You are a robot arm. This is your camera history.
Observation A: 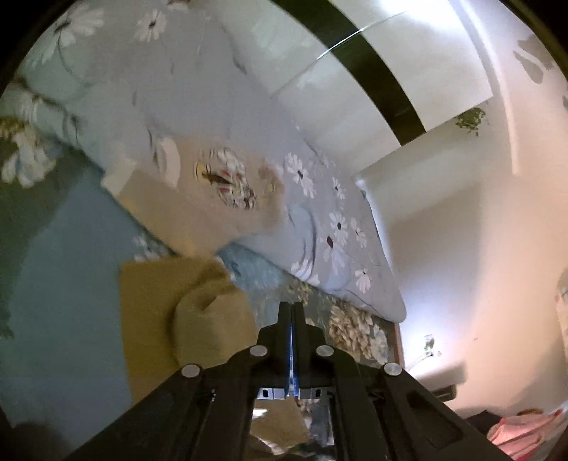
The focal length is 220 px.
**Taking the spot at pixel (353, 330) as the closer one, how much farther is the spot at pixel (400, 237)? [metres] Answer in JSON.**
{"value_m": 1.587}

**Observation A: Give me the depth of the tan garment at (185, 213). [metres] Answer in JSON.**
{"value_m": 0.384}

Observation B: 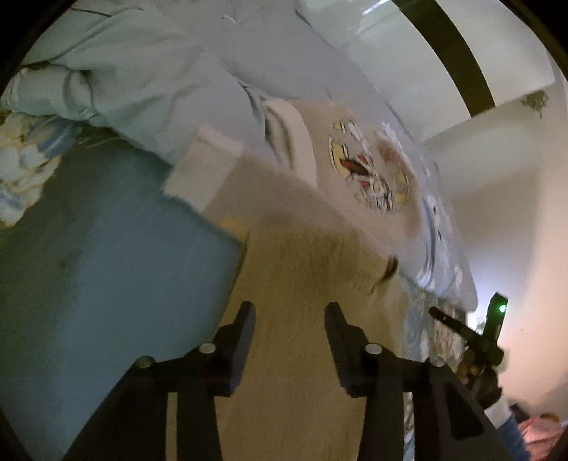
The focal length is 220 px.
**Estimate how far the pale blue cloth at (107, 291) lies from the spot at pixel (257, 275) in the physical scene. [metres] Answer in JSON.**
{"value_m": 0.142}

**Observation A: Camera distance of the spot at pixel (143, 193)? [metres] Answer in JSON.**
{"value_m": 0.333}

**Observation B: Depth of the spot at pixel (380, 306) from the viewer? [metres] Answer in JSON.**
{"value_m": 0.287}

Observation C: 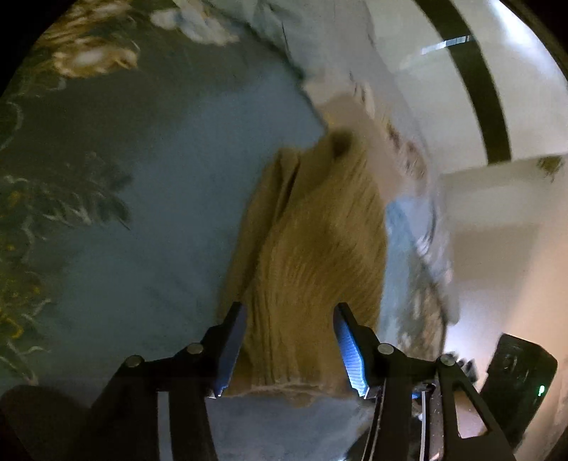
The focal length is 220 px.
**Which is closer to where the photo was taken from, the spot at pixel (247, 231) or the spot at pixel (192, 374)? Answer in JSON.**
{"value": "spot at pixel (192, 374)"}

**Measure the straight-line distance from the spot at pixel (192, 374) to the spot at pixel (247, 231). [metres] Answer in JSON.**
{"value_m": 0.136}

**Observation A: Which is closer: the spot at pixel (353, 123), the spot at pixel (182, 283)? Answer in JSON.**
{"value": "spot at pixel (182, 283)"}

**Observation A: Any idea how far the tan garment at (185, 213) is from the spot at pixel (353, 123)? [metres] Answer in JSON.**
{"value_m": 1.551}

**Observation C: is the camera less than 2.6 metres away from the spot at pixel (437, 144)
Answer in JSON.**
{"value": true}

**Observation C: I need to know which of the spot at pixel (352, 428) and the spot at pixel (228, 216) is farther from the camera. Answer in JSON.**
{"value": "spot at pixel (352, 428)"}

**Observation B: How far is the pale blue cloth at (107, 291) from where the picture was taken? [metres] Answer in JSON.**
{"value_m": 0.131}

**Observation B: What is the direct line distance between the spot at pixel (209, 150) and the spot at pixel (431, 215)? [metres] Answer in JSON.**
{"value_m": 0.593}

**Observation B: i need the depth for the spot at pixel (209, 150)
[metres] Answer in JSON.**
{"value_m": 0.165}

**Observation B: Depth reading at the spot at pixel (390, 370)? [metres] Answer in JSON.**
{"value_m": 0.063}

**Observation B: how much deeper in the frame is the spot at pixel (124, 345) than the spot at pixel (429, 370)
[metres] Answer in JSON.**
{"value_m": 0.066}

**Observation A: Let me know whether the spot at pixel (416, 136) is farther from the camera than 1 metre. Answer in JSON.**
{"value": true}

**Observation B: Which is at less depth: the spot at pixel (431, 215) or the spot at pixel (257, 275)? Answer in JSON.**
{"value": "spot at pixel (257, 275)"}

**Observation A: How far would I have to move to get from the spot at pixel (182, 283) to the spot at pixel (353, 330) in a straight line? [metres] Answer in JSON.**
{"value_m": 0.632}

